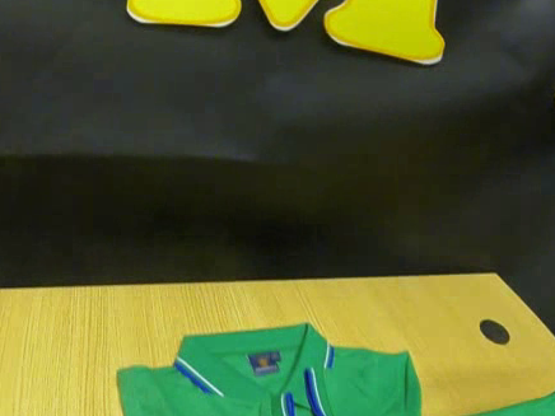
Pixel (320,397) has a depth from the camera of 34 centimetres.
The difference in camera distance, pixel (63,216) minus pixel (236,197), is -7 centimetres.
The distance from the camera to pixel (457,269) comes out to 65 centimetres.
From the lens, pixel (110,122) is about 36 centimetres away.
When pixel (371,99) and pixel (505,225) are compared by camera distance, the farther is pixel (505,225).
